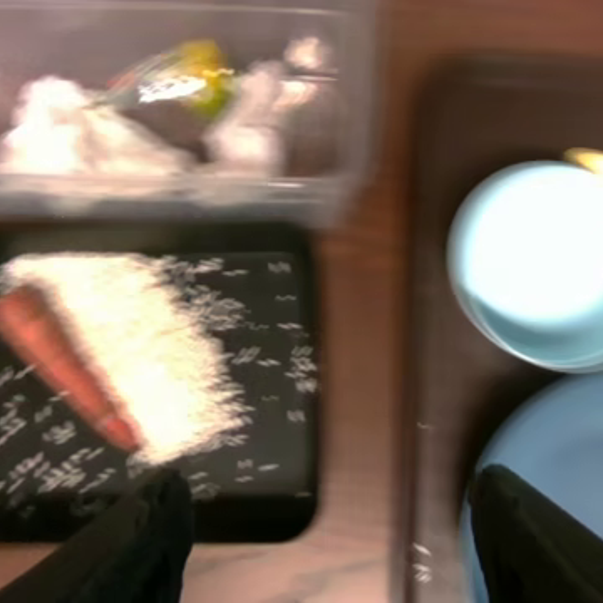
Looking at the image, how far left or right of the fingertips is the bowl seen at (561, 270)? Should be 6 inches to the right.
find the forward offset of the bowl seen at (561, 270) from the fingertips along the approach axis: 10 inches or so.
